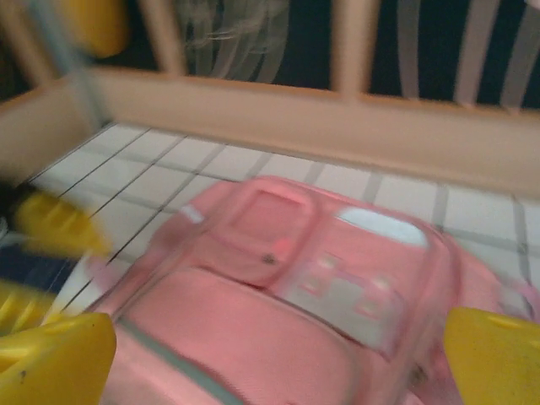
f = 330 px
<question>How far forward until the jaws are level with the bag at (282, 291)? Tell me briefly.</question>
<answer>Roughly 19.5 centimeters ahead of the tips.</answer>
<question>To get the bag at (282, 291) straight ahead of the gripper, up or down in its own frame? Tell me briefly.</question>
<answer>Move down.</answer>
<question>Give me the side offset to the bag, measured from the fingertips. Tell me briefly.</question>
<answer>It's 1.0 centimeters right.</answer>
